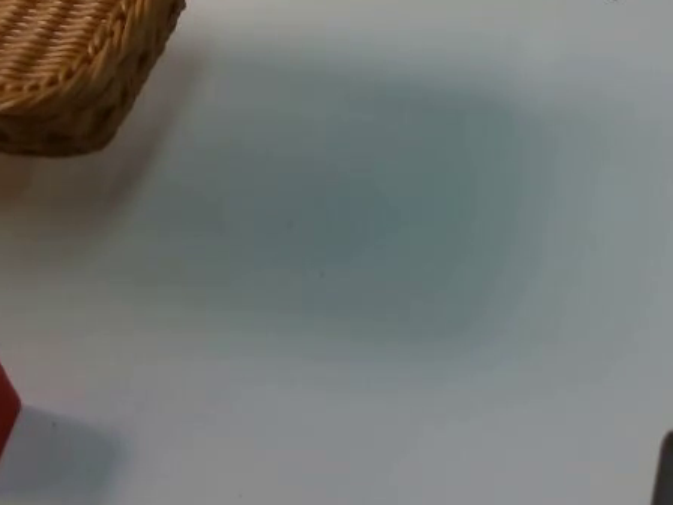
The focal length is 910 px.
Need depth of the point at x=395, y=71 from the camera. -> 24 in.
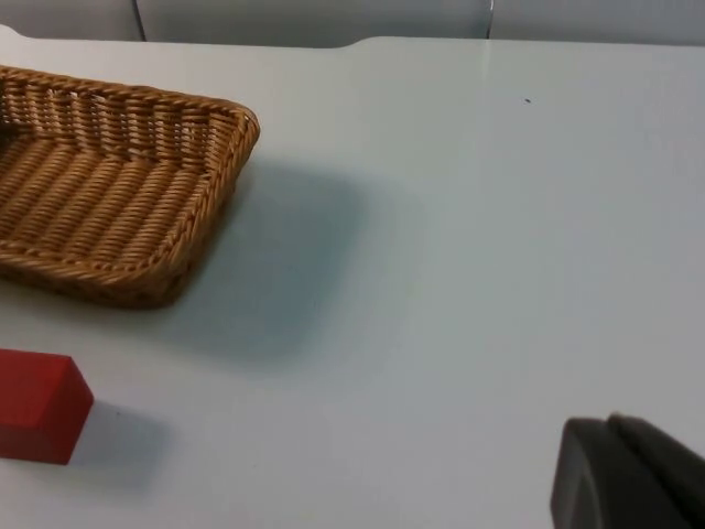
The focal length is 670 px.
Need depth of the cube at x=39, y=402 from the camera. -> 15 in.
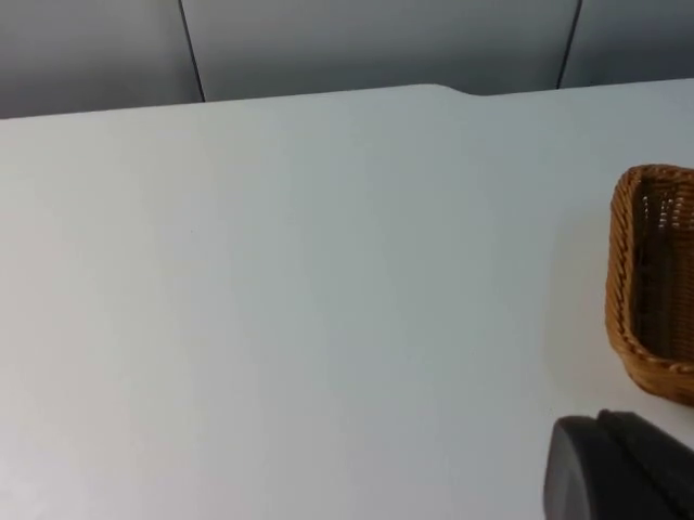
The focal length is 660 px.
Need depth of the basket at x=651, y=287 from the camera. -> 21 in.
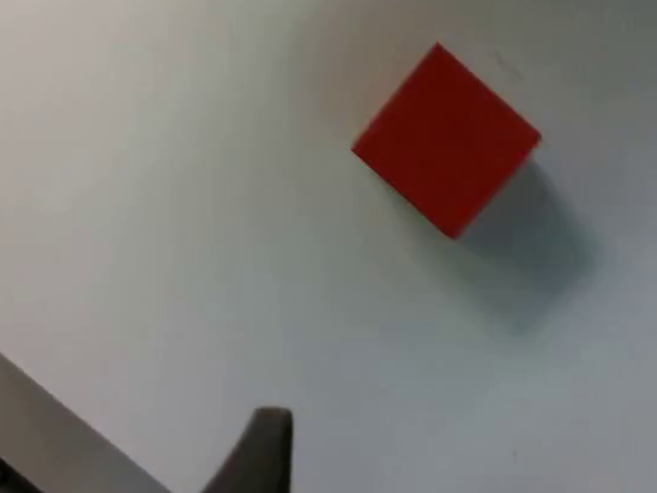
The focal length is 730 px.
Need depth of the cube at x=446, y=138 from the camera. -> 10 in.
